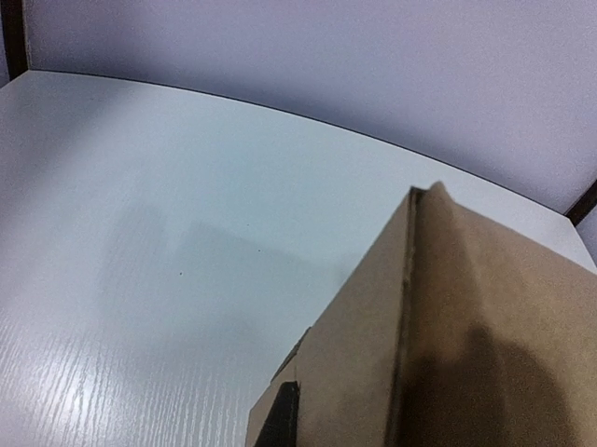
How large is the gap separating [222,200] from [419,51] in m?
0.352

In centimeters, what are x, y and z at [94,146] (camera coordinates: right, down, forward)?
(-21.0, -8.4, 29.2)

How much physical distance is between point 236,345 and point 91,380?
0.328ft

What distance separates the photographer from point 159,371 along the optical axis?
0.175 metres

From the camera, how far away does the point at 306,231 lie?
0.928 feet

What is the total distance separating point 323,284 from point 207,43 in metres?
0.372

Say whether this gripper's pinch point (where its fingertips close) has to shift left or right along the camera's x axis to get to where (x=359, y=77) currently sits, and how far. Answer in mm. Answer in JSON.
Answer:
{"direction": "right", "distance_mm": 99}

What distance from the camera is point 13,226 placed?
0.206 meters

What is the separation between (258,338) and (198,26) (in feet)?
1.347

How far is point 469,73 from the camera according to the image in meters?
0.401

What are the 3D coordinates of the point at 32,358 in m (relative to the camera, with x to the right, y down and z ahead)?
(-0.171, 0.088, 0.150)

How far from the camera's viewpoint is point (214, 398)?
17.3cm

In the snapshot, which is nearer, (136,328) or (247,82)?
(136,328)

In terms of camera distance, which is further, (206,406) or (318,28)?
(318,28)

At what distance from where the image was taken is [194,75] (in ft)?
1.438

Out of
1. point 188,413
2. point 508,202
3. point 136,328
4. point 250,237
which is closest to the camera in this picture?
point 188,413

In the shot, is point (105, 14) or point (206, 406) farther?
point (105, 14)

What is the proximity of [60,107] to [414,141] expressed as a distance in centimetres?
54.3

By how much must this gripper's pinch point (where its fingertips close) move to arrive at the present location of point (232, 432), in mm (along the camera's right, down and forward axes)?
(-37, 70, 69)

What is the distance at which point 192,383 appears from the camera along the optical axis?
0.577 feet

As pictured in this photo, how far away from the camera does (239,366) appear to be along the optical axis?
191 mm

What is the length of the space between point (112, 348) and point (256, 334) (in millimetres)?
98

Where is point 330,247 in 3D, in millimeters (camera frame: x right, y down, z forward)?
(35, 19, 277)

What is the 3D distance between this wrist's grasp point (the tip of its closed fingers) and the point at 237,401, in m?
0.105

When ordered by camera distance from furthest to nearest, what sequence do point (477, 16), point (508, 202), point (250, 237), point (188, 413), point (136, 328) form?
point (508, 202) → point (477, 16) → point (250, 237) → point (136, 328) → point (188, 413)

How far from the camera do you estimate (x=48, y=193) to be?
0.239m

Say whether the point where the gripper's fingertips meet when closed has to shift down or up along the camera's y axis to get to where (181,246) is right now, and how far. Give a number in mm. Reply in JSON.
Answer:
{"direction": "up", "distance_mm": 37}
